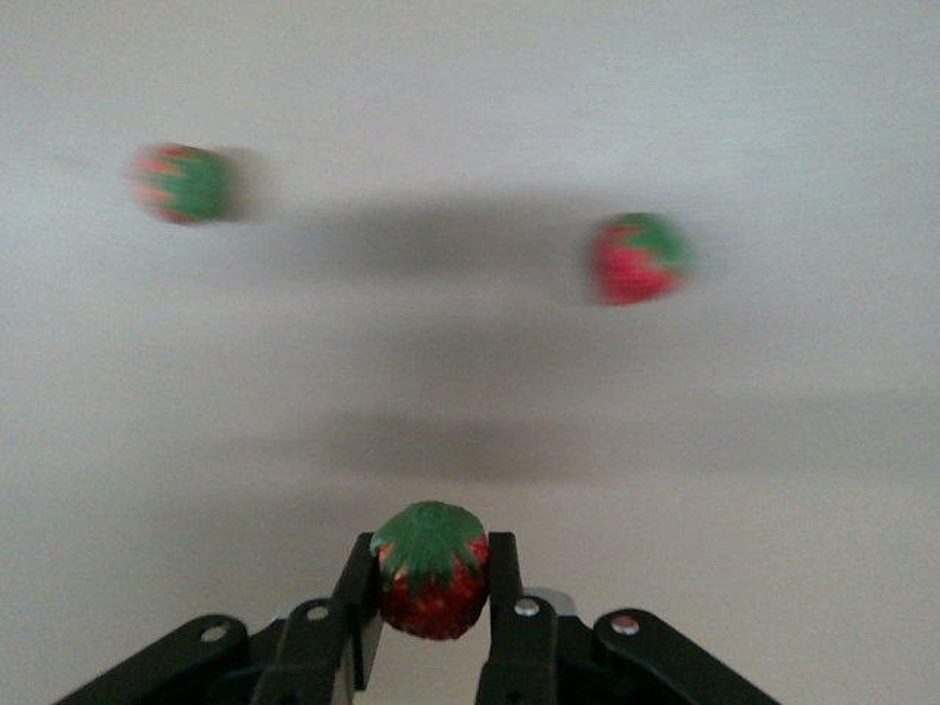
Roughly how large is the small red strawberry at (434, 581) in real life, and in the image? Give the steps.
Real span ≈ 3.3 cm
Edge pixels: (422, 503), (444, 639)
Apparent span = √((444 − 422)² + (639 − 503)²) = 138 px
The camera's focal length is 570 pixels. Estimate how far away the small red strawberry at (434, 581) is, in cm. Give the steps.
Depth = focal length × real span / apparent span = 570 × 3.3 / 138 = 13.6 cm
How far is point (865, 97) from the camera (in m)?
0.196
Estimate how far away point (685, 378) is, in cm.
23.6
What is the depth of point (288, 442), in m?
0.274
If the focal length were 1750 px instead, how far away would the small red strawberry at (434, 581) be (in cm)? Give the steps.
Depth = focal length × real span / apparent span = 1750 × 3.3 / 138 = 41.8 cm
